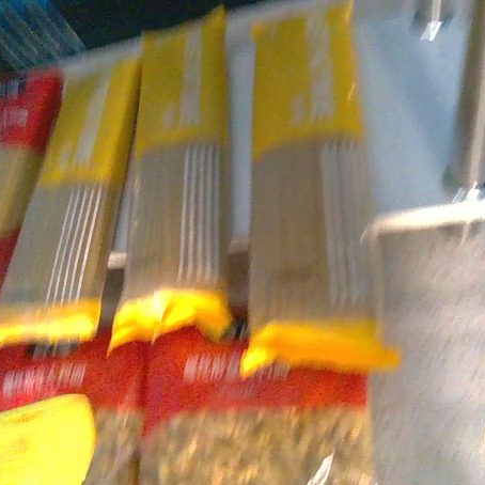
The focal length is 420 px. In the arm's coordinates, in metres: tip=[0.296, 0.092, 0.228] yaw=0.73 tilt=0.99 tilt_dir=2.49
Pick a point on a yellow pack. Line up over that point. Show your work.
Yellow pack: at (173, 283)
Spot straight below the gripper: (379, 463)
Gap right in the image ≈ -0.107 m
Gap up in the image ≈ 0.100 m
Image right, in the arm's axes = (cos(yaw), sin(yaw)) = (cos(0.73), sin(0.73)) = (0.745, 0.667)
Image up, in the arm's axes = (-sin(yaw), cos(yaw)) = (-0.667, 0.745)
Move = gap right · image right + gap up · image up = -0.107 · (0.745, 0.667) + 0.100 · (-0.667, 0.745) = (-0.146, 0.003) m
New position = tip + move = (0.296, 0.092) + (-0.146, 0.003) = (0.150, 0.095) m
Distance to move = √((-0.146)² + 0.003²) = 0.146 m
Lined up before moving (within 0.02 m)? 0.146 ≥ 0.02, so no
